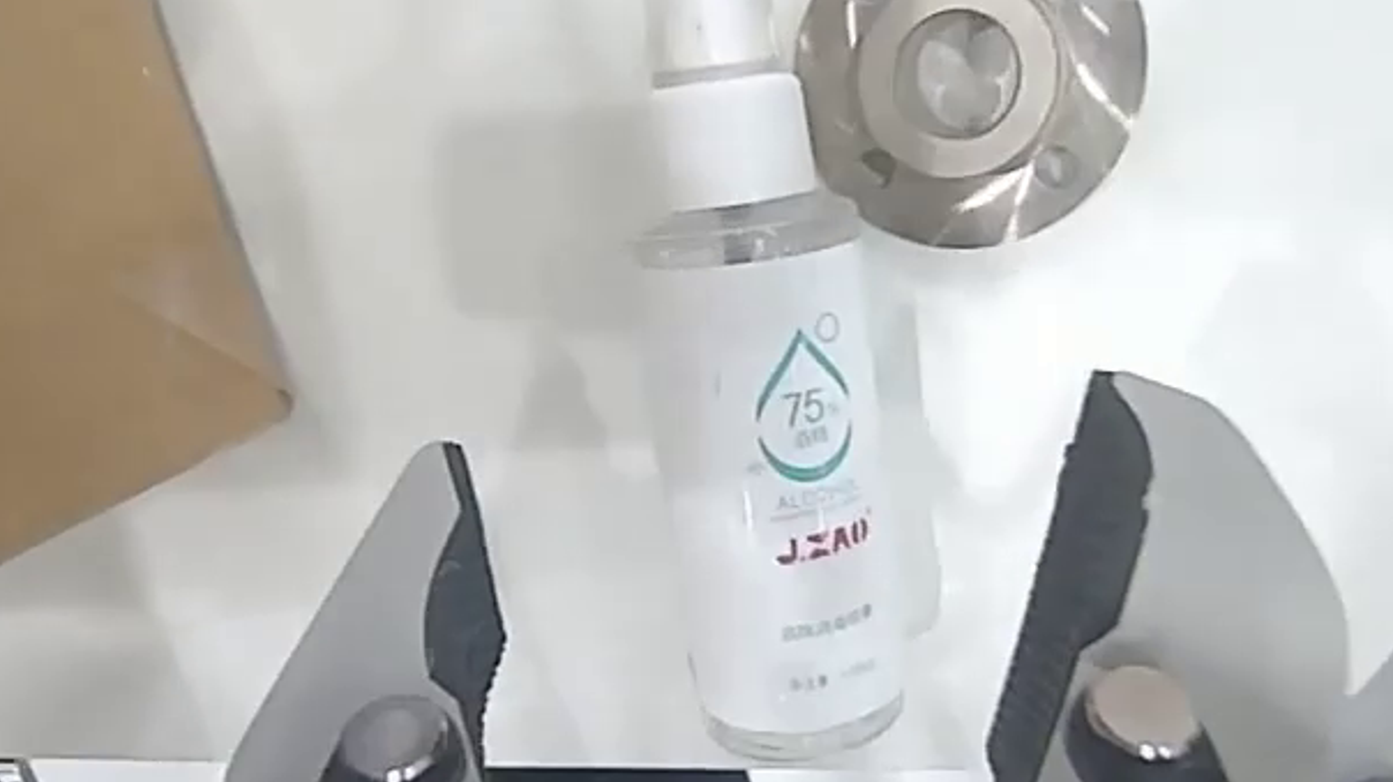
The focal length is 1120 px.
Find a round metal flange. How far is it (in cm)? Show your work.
Pixel: (974, 31)
Endpoints: (796, 65), (1145, 65)
Size in the image = 1145 - 796 = 349 px
Physical size ~ 5.6 cm
Depth = focal length * physical size / size in the image = 1120 * 5.6 / 349 = 18.0 cm
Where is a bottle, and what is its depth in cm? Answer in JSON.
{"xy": [759, 370], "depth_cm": 15.9}
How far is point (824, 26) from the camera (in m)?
0.179
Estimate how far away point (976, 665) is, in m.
0.222
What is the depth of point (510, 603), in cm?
24.8
